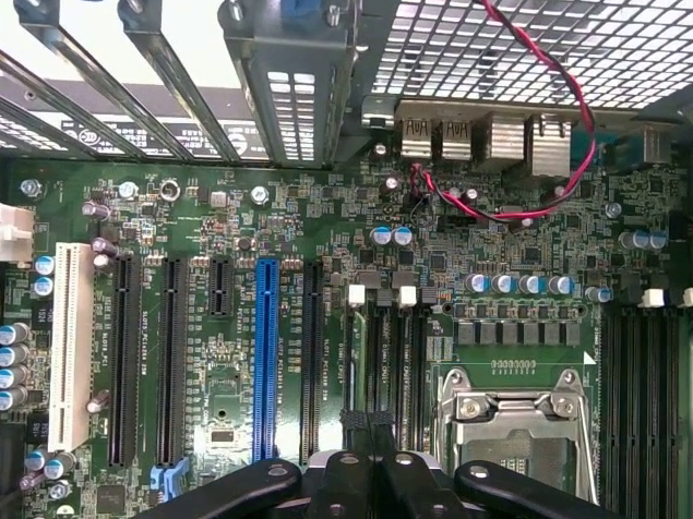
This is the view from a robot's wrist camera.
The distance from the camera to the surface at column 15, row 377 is 181mm.
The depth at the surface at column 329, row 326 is 198mm.
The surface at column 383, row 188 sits 195mm from the camera.
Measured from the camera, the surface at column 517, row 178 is 192mm away.
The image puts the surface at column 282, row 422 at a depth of 195mm.
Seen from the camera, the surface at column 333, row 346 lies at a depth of 198mm.
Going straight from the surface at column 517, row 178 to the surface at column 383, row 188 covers 60mm.
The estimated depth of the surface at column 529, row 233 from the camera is 207mm.
